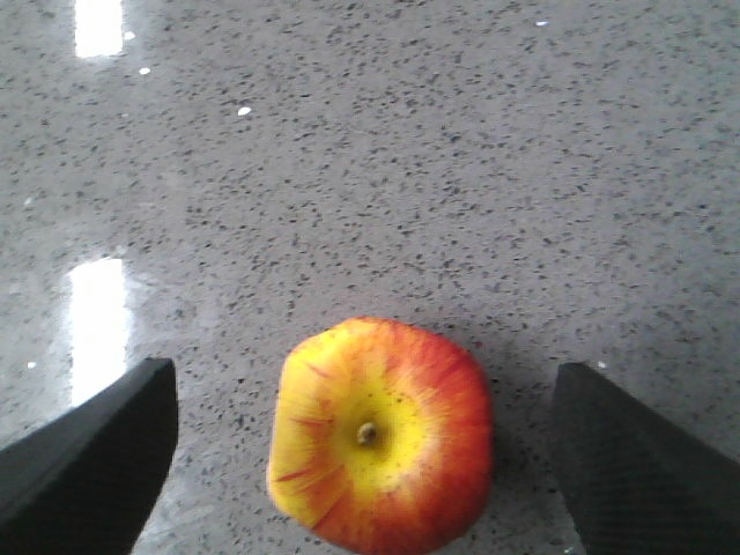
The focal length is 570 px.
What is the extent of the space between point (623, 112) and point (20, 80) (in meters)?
0.265

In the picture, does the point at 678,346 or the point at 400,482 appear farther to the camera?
the point at 678,346

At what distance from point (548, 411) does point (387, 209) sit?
3.88 inches

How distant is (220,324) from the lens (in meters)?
0.225

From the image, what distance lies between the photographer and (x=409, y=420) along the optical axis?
0.153m

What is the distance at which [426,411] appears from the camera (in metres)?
0.152

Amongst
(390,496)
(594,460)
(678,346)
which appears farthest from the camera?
(678,346)

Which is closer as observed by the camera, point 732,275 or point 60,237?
point 732,275

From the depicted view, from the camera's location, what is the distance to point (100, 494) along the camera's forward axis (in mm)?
93

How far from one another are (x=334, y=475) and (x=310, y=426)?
14mm

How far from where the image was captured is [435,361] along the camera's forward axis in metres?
0.155

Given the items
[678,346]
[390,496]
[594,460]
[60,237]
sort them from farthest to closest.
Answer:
[60,237] > [678,346] > [390,496] > [594,460]

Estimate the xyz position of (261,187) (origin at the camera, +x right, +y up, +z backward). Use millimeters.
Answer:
(-44, 30, -239)

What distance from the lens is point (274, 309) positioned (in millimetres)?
226

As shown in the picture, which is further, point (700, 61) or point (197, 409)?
point (700, 61)

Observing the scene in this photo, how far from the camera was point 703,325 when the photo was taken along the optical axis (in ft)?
0.704

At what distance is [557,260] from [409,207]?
6.2cm

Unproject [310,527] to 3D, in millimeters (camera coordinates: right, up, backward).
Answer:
(-15, -69, -148)

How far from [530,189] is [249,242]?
0.382 feet

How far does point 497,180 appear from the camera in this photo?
0.767 ft

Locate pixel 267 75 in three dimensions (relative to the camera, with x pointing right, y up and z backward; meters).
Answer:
(-0.044, 0.081, -0.253)

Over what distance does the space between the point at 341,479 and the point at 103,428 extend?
7.3 cm

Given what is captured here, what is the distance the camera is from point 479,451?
0.489 ft
